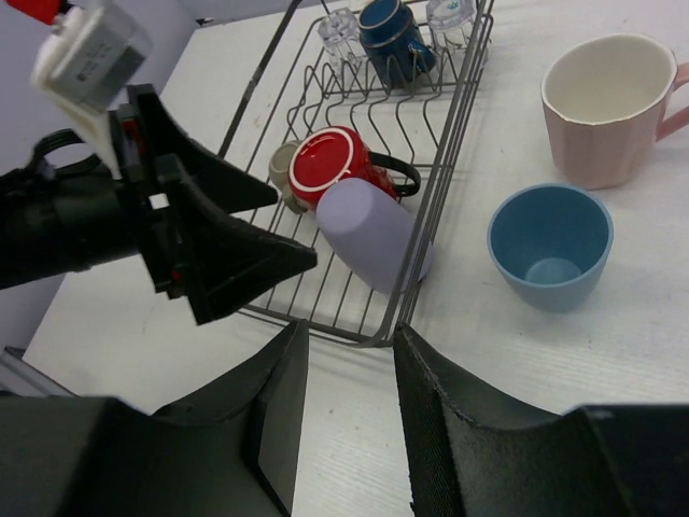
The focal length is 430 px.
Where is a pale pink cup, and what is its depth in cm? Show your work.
Location: (606, 92)
Edge pixels: (607, 35), (631, 177)
Size in pixels = sqrt((631 - 607)^2 + (177 - 35)^2) = 144 px
Real size ≈ 11.1 cm
Depth = focal length * real size / size in pixels = 430 * 11.1 / 144 = 33.1 cm
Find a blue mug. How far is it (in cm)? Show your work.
Location: (391, 38)
Edge pixels: (367, 53), (418, 27)
Size in pixels = sqrt((418 - 367)^2 + (53 - 27)^2) = 57 px
Real size ≈ 6.0 cm
Depth = focal length * real size / size in pixels = 430 * 6.0 / 57 = 45.3 cm
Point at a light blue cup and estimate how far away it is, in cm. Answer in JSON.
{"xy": [551, 232], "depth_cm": 33.6}
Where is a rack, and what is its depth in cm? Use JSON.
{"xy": [417, 123], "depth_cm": 49.9}
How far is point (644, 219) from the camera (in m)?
0.351
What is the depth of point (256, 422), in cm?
7.7
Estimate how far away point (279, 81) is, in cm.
65.7
